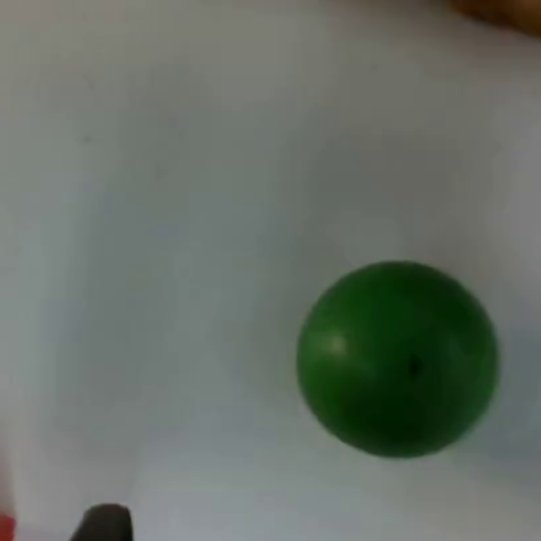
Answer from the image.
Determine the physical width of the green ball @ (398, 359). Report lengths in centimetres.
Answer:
4.4
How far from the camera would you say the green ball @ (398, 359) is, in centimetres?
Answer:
17.7
